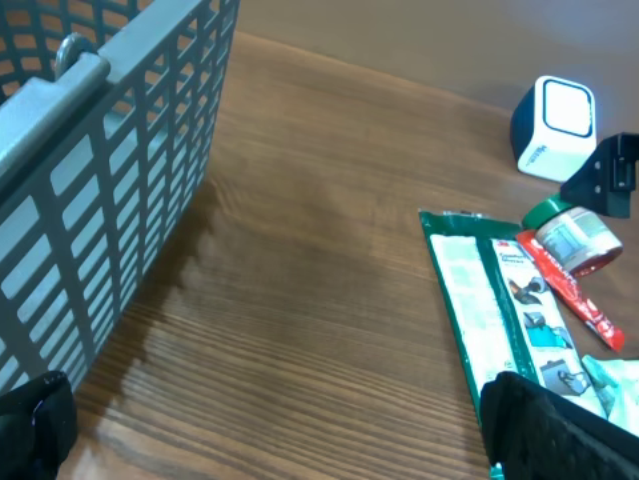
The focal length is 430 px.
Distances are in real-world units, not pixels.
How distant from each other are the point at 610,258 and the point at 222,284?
42.3 cm

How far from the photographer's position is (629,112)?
0.706 metres

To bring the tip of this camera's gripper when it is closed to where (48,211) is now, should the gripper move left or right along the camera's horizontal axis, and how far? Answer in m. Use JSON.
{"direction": "left", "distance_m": 0.100}

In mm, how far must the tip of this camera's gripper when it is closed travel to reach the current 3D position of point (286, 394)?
288

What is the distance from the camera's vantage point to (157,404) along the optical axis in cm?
33.4

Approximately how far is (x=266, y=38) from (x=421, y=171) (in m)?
0.339

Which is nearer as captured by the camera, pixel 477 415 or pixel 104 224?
pixel 104 224

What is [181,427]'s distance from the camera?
1.079 feet

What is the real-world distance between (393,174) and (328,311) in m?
0.227

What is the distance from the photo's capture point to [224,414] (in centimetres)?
34.3

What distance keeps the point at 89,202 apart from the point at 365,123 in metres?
0.476

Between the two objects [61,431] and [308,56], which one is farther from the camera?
[308,56]

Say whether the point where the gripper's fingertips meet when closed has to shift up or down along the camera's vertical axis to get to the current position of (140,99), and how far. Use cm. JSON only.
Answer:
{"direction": "up", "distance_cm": 10.0}

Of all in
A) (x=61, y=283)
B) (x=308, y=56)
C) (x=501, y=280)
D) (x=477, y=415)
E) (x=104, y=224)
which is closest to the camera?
(x=61, y=283)

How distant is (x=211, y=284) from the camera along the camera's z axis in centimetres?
40.8

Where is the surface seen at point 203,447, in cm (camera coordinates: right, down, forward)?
(-9.0, 16.0, 32.5)

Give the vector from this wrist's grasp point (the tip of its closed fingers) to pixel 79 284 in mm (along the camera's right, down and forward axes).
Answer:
(-125, -9, 135)

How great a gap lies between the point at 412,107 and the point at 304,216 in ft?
0.964

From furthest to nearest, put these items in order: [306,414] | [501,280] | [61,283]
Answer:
[501,280]
[306,414]
[61,283]

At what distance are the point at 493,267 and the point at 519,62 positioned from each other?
361 millimetres

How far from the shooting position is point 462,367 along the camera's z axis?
423mm

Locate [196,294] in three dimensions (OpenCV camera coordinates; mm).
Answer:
(-116, 51, 398)

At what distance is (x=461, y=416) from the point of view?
0.393m

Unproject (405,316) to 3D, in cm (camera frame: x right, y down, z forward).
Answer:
(8.5, 7.7, 44.1)

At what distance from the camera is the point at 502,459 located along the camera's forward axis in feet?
0.316

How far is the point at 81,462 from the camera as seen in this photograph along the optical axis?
0.978 feet

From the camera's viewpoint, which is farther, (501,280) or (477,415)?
(501,280)
